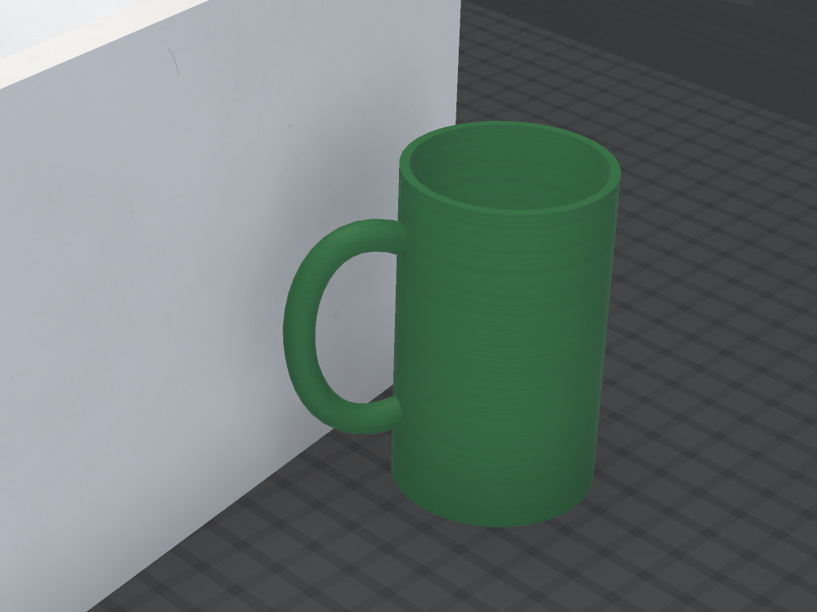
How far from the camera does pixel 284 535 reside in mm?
588

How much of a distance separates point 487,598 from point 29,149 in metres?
0.195

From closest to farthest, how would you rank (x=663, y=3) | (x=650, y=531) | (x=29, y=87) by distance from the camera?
(x=29, y=87) < (x=650, y=531) < (x=663, y=3)

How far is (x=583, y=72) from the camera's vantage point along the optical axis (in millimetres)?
928

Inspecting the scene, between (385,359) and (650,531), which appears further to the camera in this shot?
(385,359)

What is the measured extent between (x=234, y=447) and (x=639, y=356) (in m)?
0.171

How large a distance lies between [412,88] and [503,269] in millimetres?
96

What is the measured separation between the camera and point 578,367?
57.7 centimetres

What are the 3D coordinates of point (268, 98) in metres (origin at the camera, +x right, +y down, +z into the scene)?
(-0.041, -0.061, 0.553)

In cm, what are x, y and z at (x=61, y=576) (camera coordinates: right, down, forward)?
(-9.8, 7.7, 53.8)

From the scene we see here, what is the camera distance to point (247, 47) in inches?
21.13

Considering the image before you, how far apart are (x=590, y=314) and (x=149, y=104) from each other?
0.150m

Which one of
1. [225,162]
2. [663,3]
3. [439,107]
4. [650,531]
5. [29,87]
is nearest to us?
[29,87]

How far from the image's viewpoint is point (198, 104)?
0.525 meters

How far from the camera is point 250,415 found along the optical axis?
0.596 m

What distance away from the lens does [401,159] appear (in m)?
0.572

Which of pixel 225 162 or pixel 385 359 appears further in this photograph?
pixel 385 359

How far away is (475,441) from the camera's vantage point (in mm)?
580

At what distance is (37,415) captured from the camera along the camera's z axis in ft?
1.662

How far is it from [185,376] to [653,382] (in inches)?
7.55

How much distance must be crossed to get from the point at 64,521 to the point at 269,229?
0.109 m

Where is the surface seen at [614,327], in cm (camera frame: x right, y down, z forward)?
(7.7, 0.8, 70.8)

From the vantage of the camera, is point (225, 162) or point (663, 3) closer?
point (225, 162)
